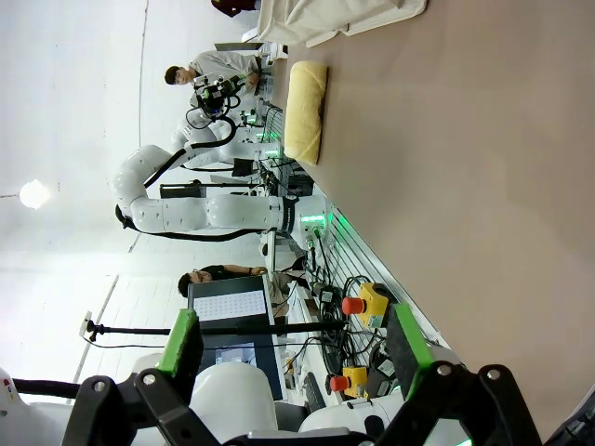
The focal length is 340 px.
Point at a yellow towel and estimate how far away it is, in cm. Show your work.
Location: (308, 110)
Opposite edges: (285, 110), (323, 114)
Span in the image = √((323 - 285)² + (114 - 110)²) = 38 px
Actual span ≈ 8.2 cm
Distance = focal length · actual span / span in the image = 340 · 8.2 / 38 = 73.4 cm
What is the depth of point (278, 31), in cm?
61.4
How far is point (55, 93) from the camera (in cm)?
433.5
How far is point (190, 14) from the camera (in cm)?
461.4
